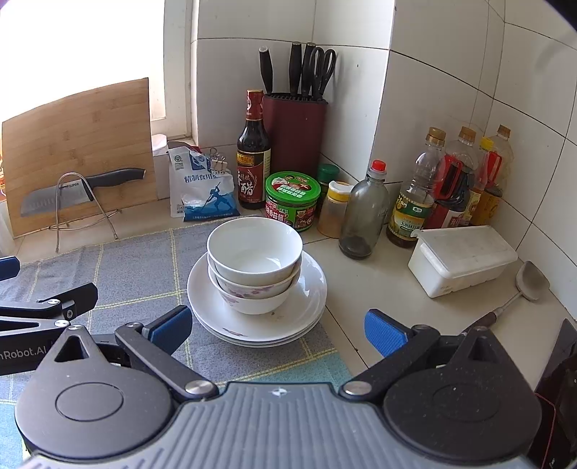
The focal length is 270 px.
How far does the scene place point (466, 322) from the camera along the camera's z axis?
0.344 meters

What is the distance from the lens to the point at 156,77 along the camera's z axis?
0.498 meters

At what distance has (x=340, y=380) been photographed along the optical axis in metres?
0.282

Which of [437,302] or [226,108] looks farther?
[226,108]

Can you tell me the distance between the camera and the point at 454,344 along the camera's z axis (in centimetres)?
7.5

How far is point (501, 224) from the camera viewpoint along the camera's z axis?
495mm

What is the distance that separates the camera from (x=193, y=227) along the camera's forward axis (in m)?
0.493

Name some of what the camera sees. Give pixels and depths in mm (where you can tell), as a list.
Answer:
- grey checked mat [144,267]: 405 mm
- nested bowls [254,267]
- stacked plates [258,321]: 335 mm
- pale counter [378,288]: 400 mm

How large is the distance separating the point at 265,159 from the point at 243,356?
349 millimetres

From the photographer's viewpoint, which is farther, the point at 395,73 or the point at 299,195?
the point at 299,195

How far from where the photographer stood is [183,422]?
40 mm

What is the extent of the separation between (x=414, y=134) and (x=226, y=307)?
413 mm

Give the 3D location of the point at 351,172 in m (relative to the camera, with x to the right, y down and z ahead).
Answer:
(0.131, -0.133, 0.463)

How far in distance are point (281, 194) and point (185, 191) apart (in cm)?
19.4

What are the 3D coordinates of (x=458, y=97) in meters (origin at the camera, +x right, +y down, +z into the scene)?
(0.344, -0.284, 0.369)

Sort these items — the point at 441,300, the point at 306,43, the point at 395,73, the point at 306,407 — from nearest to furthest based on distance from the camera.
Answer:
1. the point at 306,407
2. the point at 395,73
3. the point at 441,300
4. the point at 306,43

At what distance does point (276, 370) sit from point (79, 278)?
366 mm

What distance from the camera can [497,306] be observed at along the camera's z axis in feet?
1.204
